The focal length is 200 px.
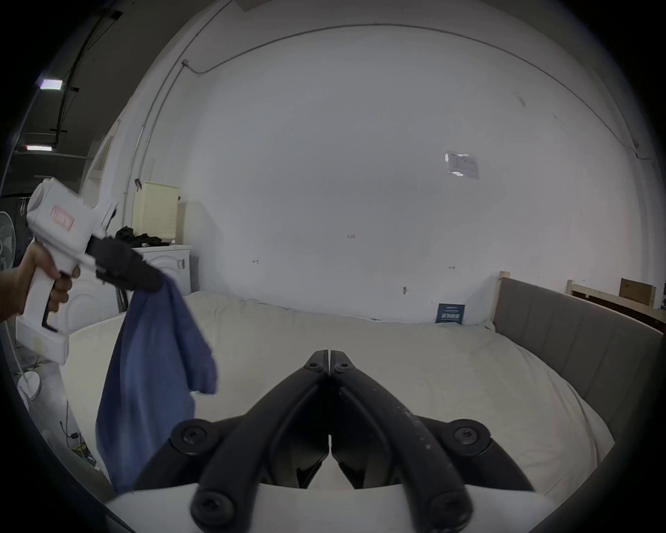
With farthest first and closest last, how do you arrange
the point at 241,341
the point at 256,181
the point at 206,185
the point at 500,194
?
1. the point at 206,185
2. the point at 256,181
3. the point at 500,194
4. the point at 241,341

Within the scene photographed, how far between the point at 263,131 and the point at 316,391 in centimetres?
163.1

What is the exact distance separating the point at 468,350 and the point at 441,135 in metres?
1.21

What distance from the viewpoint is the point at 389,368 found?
59.2 centimetres

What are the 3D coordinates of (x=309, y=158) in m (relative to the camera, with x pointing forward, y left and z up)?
(1.136, 0.150, 0.698)

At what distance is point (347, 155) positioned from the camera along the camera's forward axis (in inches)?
42.70

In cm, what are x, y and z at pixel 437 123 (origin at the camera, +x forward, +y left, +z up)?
(92.7, -66.6, 92.2)

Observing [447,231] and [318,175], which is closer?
[447,231]

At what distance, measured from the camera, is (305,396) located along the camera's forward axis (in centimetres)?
6.8

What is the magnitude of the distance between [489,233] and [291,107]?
5.250 feet

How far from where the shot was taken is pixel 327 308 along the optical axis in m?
1.19

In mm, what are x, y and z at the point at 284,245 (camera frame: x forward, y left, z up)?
(1225, 308, 141)

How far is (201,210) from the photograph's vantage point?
4.547ft

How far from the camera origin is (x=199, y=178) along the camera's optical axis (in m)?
1.37

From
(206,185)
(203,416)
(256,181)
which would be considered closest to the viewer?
(203,416)

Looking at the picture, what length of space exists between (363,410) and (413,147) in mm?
1303

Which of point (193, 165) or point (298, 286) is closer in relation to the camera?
point (298, 286)

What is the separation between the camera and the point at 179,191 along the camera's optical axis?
1272 mm

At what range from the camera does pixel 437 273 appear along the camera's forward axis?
103.4cm

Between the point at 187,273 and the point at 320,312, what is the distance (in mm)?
1093

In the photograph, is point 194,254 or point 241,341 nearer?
point 241,341

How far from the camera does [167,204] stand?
1186 millimetres

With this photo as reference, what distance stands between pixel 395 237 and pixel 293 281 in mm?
675
